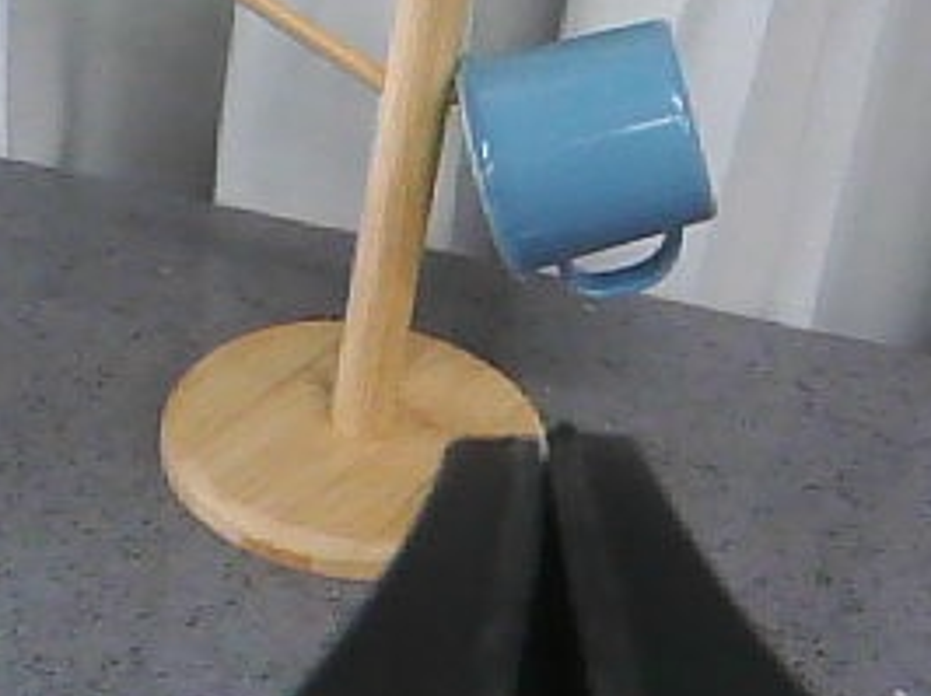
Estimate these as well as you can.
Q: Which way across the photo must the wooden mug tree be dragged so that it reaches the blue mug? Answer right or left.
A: right
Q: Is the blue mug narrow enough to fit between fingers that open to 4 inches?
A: yes
